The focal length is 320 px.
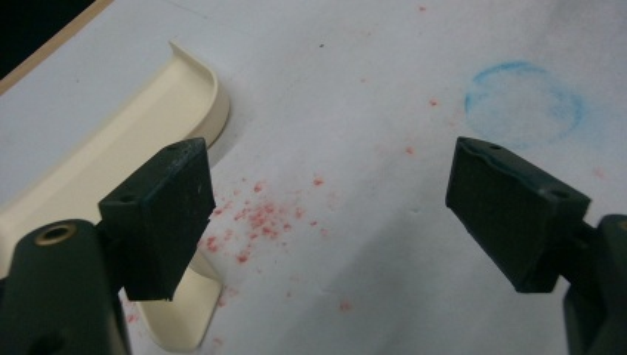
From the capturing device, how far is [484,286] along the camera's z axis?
0.382 feet

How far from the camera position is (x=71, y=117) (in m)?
0.256

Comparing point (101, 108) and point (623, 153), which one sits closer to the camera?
point (623, 153)

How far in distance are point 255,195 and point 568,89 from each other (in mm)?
153

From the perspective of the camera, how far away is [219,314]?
14.2cm

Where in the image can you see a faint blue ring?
(524,101)

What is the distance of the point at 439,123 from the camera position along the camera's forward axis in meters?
0.152

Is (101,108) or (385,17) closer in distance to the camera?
(385,17)

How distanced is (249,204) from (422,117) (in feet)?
0.317

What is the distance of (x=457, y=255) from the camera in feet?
0.407

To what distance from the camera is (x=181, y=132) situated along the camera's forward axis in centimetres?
20.4

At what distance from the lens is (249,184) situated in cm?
17.0

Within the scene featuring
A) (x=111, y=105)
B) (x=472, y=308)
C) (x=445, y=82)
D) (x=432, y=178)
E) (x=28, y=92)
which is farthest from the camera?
(x=28, y=92)

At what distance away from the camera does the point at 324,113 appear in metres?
0.177

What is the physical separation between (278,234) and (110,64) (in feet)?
0.783

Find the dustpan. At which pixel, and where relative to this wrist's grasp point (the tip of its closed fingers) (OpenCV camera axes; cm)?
[111, 170], offset (-13.7, 0.0, 10.1)

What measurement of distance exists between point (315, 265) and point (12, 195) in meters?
0.237

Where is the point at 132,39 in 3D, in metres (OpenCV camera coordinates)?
(-0.163, -0.124, 0.286)

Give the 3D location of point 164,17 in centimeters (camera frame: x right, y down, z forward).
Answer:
(-13.4, -14.5, 28.6)
